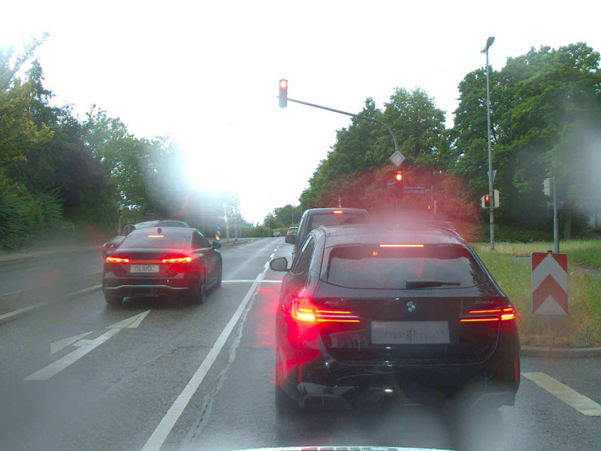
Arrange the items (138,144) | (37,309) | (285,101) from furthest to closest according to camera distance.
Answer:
(138,144) → (285,101) → (37,309)

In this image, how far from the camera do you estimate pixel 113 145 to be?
71.8 metres

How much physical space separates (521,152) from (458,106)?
29.0ft

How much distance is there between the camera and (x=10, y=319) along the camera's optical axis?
31.4ft

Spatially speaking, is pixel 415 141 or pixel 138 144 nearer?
pixel 415 141

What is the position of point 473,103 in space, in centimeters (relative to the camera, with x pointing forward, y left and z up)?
(4940, -1426, 954)

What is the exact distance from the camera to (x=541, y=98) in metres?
42.3

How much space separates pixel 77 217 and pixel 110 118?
34.2m

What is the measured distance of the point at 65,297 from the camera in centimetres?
1176

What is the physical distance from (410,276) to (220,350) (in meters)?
3.86

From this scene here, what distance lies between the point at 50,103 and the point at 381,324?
130 ft

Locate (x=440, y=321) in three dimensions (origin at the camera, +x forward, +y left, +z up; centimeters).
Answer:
(413, -96, -63)

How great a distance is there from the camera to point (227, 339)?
8163 mm

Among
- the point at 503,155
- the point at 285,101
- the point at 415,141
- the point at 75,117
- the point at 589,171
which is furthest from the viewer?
the point at 415,141

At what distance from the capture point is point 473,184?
48.0 m

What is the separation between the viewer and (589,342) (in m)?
7.16

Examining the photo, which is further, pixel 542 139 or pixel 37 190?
pixel 542 139

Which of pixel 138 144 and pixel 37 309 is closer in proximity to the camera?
pixel 37 309

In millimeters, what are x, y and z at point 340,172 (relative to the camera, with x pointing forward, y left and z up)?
(76227, -5076, 6335)

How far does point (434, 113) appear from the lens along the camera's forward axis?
59.7 metres

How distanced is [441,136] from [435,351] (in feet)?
167

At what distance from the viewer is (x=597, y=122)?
18237 mm

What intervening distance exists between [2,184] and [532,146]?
3812 centimetres
